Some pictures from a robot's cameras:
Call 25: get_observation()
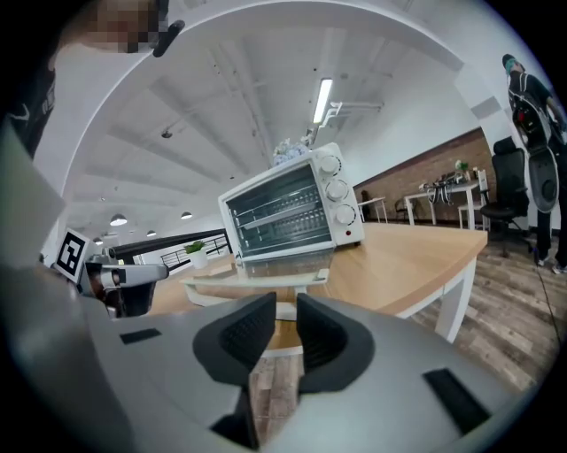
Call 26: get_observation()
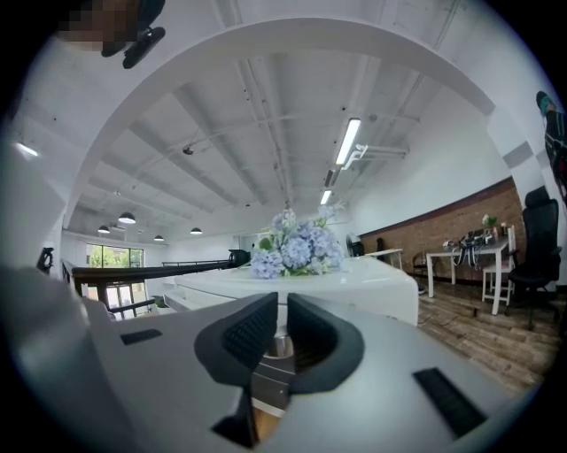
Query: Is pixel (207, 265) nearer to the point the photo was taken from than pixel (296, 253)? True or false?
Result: false
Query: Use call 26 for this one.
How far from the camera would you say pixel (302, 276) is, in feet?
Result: 0.5
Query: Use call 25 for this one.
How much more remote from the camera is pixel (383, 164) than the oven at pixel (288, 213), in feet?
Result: 8.3
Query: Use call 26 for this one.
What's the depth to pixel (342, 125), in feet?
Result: 7.4
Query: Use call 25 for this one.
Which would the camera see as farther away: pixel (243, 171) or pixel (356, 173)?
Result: pixel (243, 171)
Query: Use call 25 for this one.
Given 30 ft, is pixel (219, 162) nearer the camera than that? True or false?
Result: true
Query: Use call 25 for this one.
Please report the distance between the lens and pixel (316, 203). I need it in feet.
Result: 1.1
